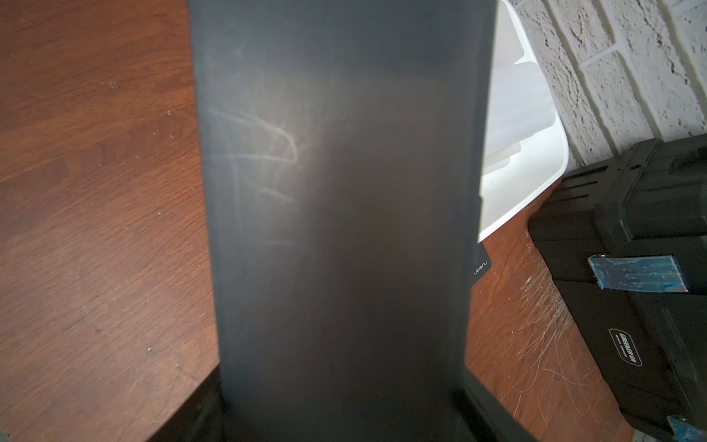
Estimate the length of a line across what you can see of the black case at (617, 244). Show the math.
Actual span ≈ 37.8 cm
Edge pixels: (617, 157), (617, 402)
Apparent span = 402 - 157 = 245 px
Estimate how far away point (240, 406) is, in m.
0.06
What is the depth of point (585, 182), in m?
0.39
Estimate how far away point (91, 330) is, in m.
0.19
